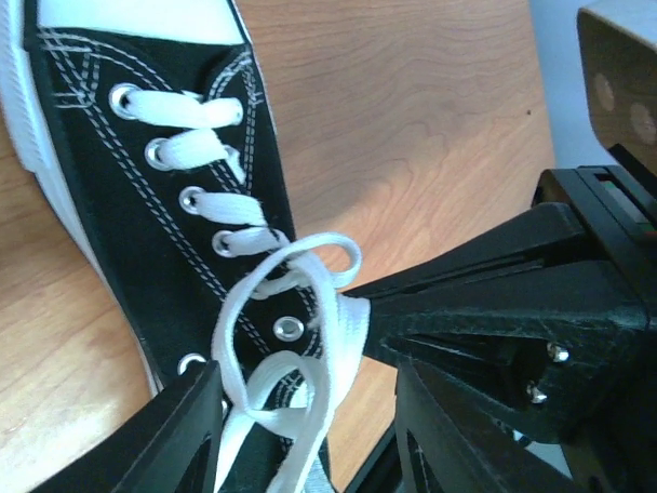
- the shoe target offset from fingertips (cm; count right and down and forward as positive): -5, -6, +5
